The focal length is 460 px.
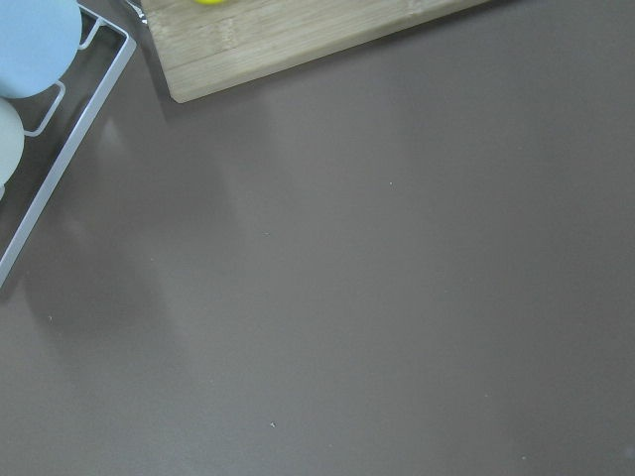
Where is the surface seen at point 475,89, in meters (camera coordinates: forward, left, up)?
(0.346, -0.118, 0.113)

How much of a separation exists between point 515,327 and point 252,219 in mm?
213

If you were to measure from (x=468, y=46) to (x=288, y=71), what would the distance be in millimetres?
137

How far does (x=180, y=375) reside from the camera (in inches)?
13.69

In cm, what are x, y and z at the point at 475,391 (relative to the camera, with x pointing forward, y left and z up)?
(34.5, -11.8, -11.2)

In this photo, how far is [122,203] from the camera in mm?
349

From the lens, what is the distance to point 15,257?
0.348m

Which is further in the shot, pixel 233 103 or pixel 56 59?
pixel 233 103

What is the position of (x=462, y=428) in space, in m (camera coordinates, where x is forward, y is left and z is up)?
(0.344, -0.108, -0.141)

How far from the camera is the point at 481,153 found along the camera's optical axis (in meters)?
0.345

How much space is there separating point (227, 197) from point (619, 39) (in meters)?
0.318

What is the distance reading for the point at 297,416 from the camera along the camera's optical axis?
34.6cm

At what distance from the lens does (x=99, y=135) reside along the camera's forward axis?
350 mm

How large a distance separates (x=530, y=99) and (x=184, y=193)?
269 mm

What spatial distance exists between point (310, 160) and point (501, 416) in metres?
0.239

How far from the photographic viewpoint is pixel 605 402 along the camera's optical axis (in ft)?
1.126

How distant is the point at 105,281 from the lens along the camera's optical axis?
13.75 inches

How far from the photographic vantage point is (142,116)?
1.146ft

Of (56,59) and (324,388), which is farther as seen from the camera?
(324,388)

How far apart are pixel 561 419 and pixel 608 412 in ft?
0.119

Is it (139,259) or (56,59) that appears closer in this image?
(56,59)
